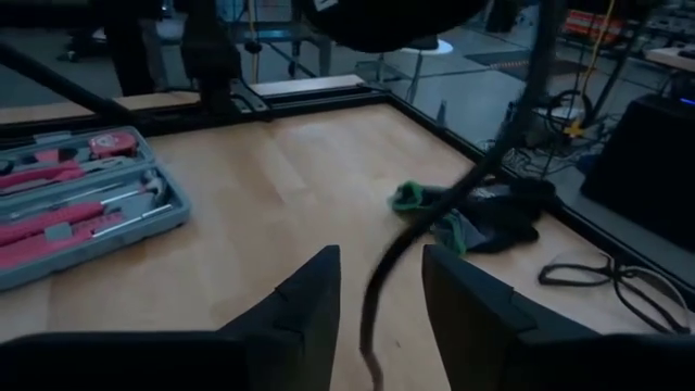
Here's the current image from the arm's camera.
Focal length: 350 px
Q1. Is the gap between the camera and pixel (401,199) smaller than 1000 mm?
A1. Yes.

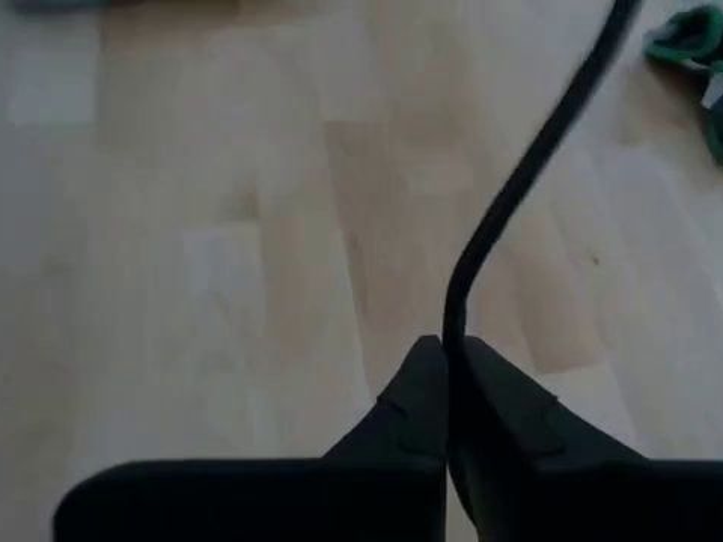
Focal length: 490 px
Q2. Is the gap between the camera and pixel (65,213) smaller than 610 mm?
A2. Yes.

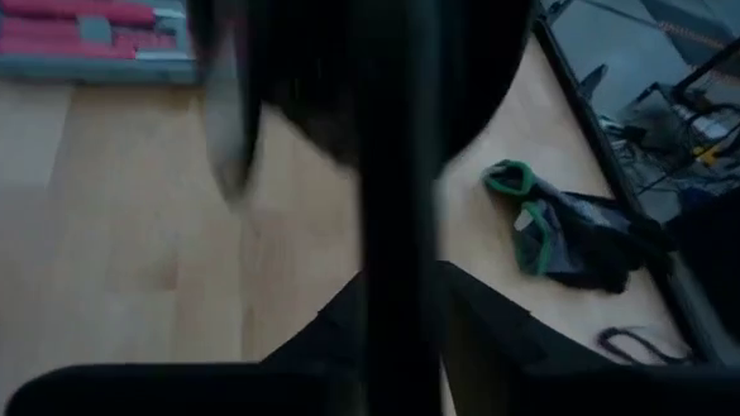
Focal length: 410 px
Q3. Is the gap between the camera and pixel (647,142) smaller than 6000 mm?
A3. Yes.

